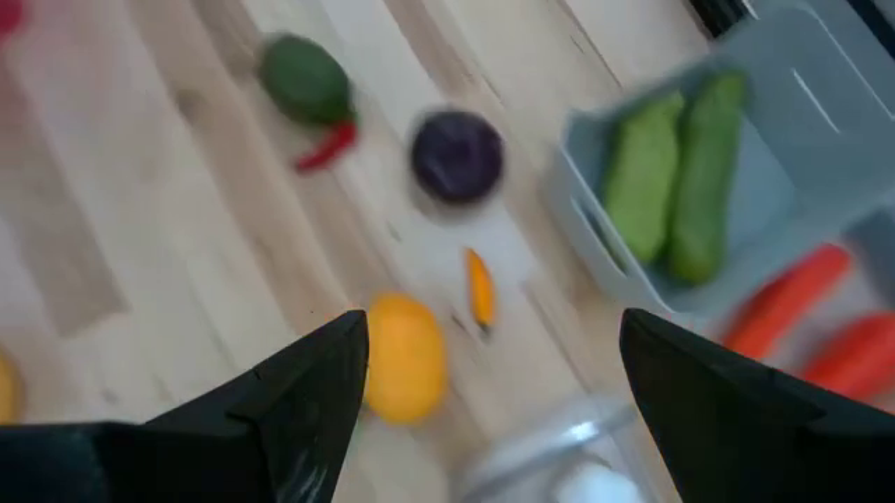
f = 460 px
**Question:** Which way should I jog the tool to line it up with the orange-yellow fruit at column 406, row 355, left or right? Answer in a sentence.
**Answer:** Aligning the TCP with the orange-yellow fruit at column 406, row 355 requires a shift to the left.

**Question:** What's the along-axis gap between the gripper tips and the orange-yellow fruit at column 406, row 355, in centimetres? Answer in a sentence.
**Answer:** To be level with the orange-yellow fruit at column 406, row 355, the gripper must still advance 12.9 centimetres.

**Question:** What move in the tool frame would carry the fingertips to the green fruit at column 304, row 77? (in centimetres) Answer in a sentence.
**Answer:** In the end effector's frame, the offset from the fingertips to the green fruit at column 304, row 77 is 11.0 centimetres left, 6.0 centimetres up and 22.2 centimetres forward.

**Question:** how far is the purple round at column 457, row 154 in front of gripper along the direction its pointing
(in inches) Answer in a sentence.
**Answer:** In the gripper's forward direction, the gap from the tips to the purple round at column 457, row 154 measures 7.5 inches.

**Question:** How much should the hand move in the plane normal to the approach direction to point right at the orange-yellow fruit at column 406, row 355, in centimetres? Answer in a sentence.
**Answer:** In the gripper's own frame, pointing the fingers straight at the orange-yellow fruit at column 406, row 355 calls for a shift of 3.9 centimetres left and 9.1 centimetres down.

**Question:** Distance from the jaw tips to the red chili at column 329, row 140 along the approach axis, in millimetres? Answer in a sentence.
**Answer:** In the pointing direction, the distance still to close between the jaws and the red chili at column 329, row 140 is 243 millimetres.

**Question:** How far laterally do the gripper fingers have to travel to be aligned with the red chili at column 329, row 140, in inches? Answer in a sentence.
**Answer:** The horizontal offset in the image from the tool tip to the red chili at column 329, row 140 is 4.1 inches left.

